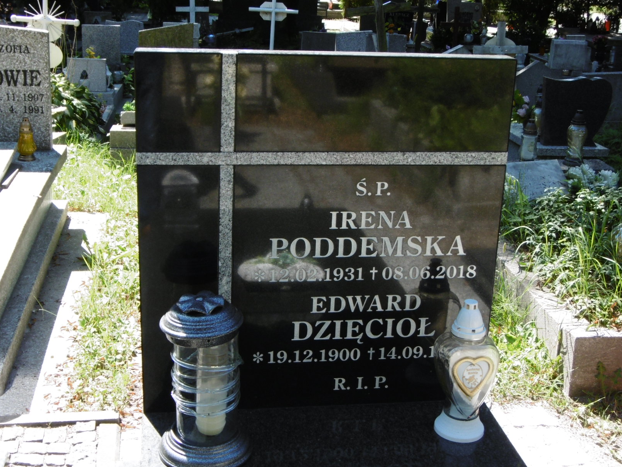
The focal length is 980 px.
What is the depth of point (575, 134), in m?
4.95
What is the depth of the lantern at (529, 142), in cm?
511.4
